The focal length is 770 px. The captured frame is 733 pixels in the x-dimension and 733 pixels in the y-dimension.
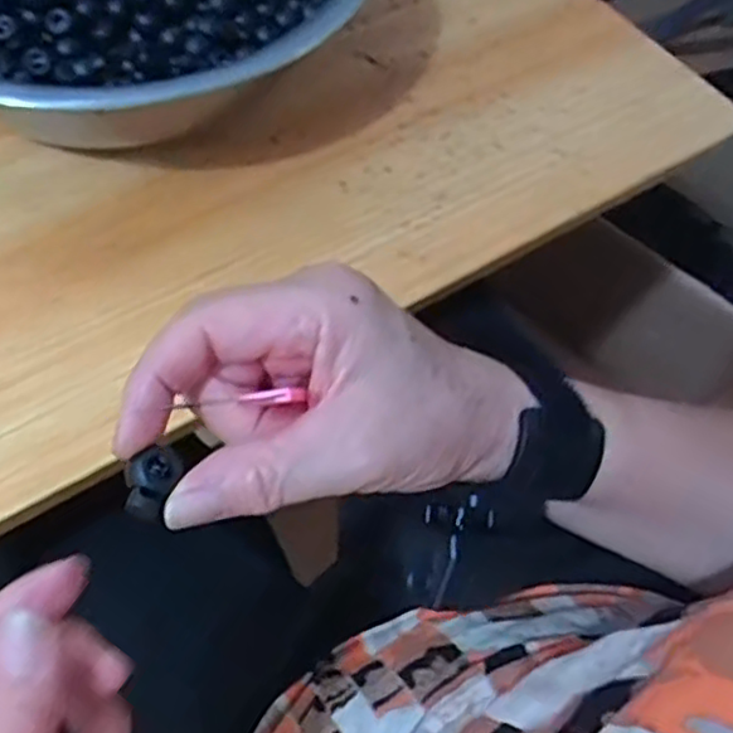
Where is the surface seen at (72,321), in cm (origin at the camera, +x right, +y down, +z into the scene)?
(-16.1, -2.4, 40.4)

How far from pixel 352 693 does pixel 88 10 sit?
40.1 centimetres

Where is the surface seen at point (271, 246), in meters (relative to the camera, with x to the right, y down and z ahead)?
(-0.056, -0.071, 0.448)

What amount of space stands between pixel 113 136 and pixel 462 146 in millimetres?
223

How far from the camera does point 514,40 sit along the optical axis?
1.878ft

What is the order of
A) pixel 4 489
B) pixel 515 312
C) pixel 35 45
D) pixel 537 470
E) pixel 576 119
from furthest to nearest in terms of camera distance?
pixel 515 312 > pixel 576 119 > pixel 35 45 > pixel 4 489 > pixel 537 470

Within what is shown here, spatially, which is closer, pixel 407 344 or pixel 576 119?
pixel 407 344

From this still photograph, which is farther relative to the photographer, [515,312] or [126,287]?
[515,312]

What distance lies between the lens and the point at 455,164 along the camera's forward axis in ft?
1.64

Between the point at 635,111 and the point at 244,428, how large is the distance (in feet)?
1.33

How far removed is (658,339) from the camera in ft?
3.32

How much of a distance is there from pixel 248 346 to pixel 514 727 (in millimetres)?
173

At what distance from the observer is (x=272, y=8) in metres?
0.46

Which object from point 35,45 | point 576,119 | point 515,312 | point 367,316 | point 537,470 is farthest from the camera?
point 515,312

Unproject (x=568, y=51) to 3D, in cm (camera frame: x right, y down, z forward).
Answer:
(14.3, -22.7, 56.9)

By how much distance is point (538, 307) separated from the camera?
1034 mm

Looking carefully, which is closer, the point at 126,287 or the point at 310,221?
the point at 126,287

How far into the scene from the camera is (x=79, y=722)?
22.3 cm

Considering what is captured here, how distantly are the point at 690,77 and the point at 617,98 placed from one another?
0.186 feet

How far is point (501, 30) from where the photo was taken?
0.57 m

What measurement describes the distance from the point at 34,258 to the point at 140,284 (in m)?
0.06

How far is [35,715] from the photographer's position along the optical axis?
7.89 inches

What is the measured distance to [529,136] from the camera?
0.52 metres
